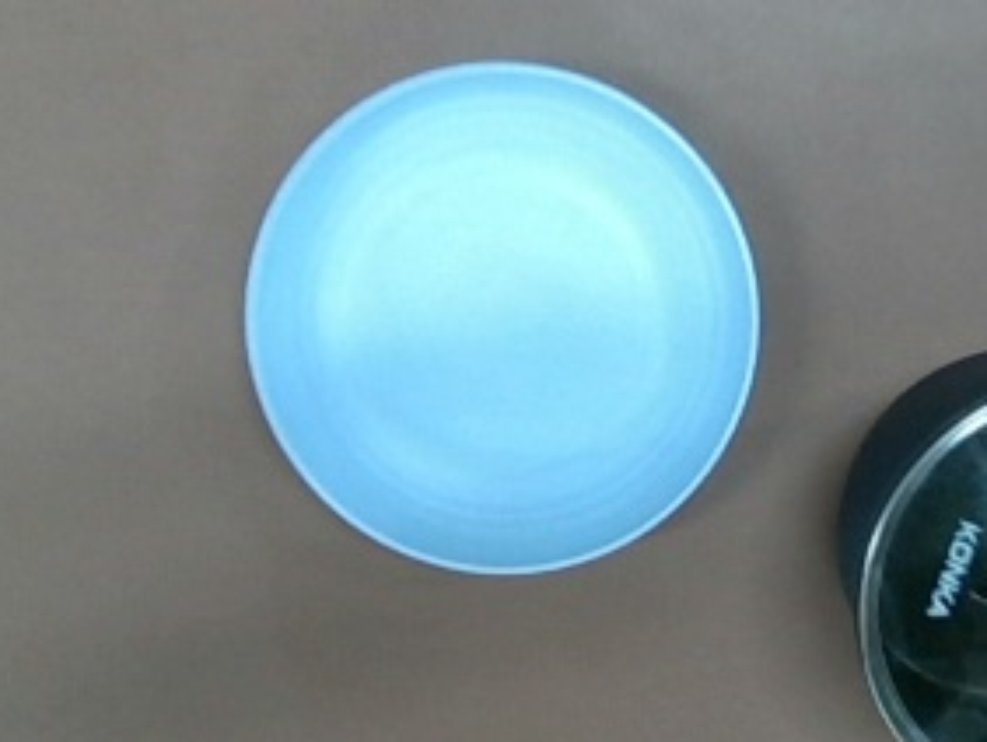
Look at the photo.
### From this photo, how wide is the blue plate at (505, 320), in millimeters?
202 mm

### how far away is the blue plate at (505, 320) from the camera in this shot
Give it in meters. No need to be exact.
0.56 m

